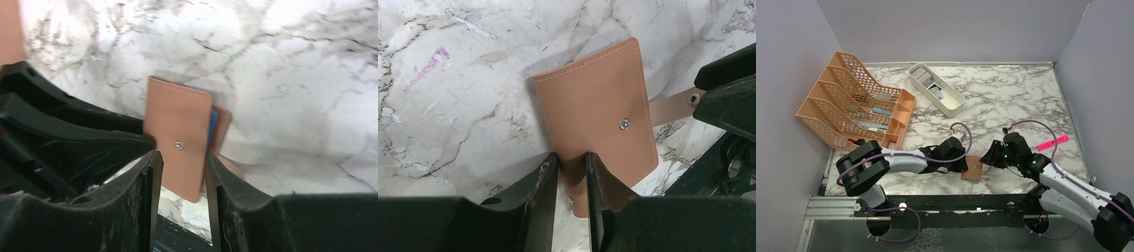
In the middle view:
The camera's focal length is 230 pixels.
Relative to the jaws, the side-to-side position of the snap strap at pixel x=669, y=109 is 2.7 in right.
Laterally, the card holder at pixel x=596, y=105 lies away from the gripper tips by 0.6 in right.
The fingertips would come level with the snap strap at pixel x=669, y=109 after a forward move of 1.4 in.
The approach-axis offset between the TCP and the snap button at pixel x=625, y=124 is 0.8 in.
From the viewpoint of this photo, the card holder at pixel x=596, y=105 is 5.5 in away.
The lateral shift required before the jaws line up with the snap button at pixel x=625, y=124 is 1.4 in right.
